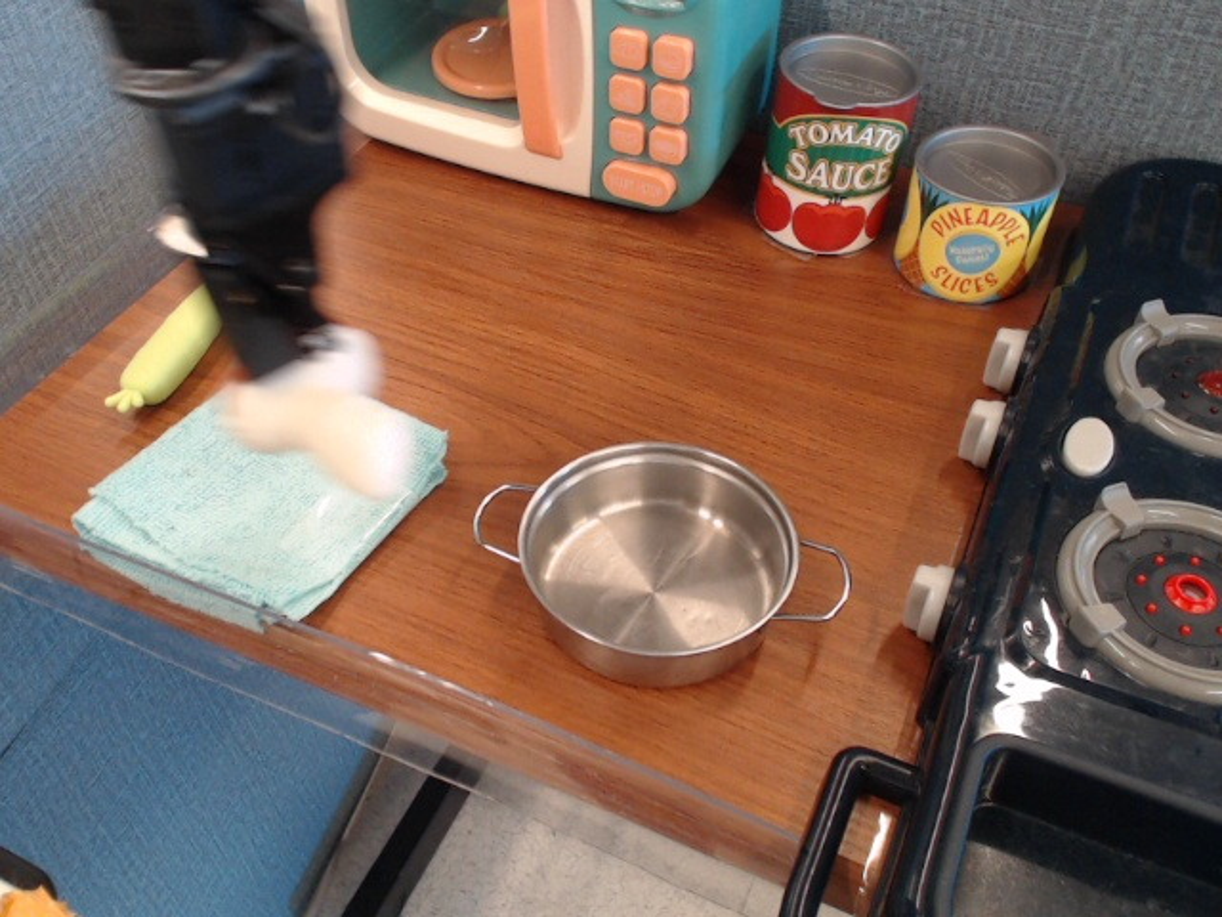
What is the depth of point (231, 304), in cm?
34.9
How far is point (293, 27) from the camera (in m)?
0.32
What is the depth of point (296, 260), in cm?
32.2
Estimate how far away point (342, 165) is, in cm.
34.8
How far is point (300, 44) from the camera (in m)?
0.32
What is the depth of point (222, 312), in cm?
37.7
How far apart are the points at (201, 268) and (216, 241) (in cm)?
1.0
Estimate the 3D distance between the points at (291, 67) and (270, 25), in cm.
1.6
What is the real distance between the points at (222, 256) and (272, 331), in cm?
2.7
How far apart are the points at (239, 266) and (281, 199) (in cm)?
2.3
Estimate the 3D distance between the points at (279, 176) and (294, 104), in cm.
2.2
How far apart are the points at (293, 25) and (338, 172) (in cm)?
4.3
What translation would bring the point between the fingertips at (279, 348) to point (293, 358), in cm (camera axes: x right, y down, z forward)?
0.7, 0.4, -0.8
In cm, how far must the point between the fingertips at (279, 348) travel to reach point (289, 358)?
1.1
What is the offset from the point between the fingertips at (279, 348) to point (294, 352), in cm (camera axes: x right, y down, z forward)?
0.8, 0.2, -0.9
